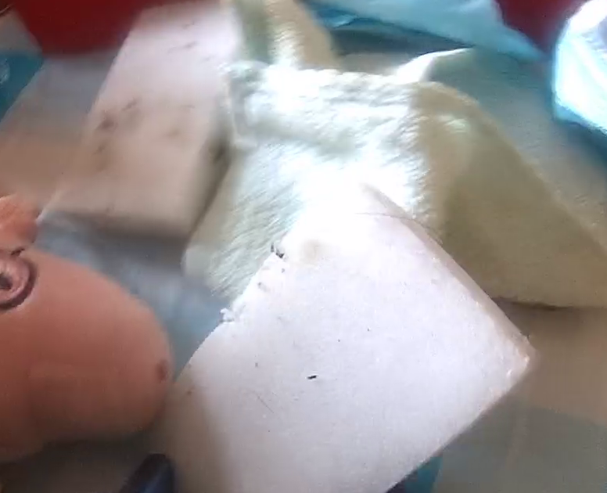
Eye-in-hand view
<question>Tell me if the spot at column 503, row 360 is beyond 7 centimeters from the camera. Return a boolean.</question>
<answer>true</answer>
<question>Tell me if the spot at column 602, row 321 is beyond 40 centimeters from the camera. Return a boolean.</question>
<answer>false</answer>
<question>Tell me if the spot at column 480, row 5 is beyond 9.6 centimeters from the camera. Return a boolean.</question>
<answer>true</answer>
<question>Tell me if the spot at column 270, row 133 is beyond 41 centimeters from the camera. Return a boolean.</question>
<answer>false</answer>
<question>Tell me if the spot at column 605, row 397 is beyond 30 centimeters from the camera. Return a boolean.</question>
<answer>false</answer>
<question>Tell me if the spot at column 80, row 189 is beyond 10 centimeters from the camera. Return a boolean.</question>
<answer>true</answer>
